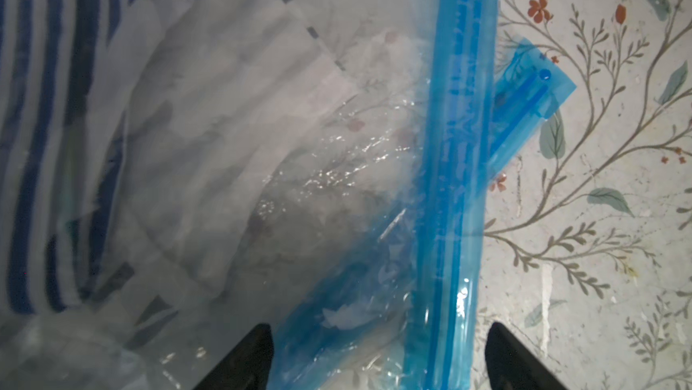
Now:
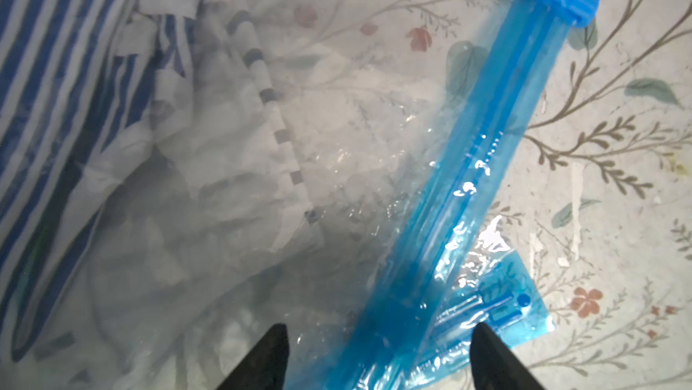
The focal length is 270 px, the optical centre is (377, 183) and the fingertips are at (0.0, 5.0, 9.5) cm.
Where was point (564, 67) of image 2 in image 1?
[537, 174]
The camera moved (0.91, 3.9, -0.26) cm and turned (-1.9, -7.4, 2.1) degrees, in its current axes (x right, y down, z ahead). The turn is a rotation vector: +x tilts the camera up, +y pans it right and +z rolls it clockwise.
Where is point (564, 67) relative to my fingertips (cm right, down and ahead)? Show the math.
Match in image 1: (537, 174)
Lens distortion: small, but non-square pixels can throw off triangulation
Depth by eye ≈ 12.6 cm
Right of the camera ≈ 8.8 cm
Down from the camera ≈ -5.1 cm
From the fingertips = (right, down, depth) − fingertips = (8.8, -5.1, 12.6) − (0.0, 5.0, 9.5) = (8.8, -10.1, 3.1) cm
If I closed now, would that point be between the fingertips? no
